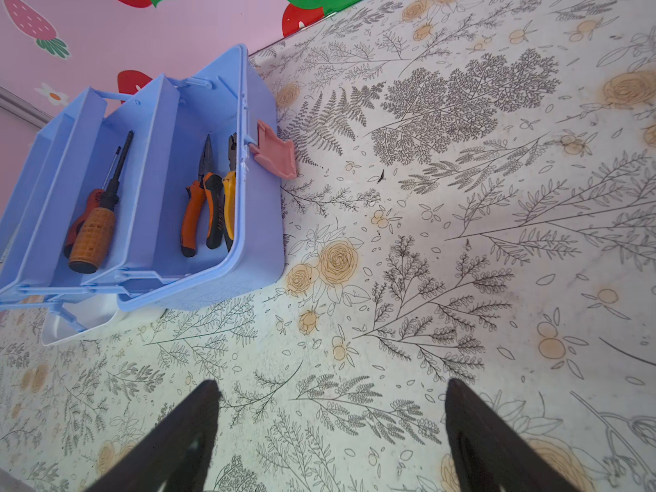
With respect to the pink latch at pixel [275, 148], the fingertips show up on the right side of the frame.
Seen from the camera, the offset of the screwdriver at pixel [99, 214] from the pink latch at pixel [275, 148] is 181 millimeters left, 68 millimeters down and 13 millimeters back.
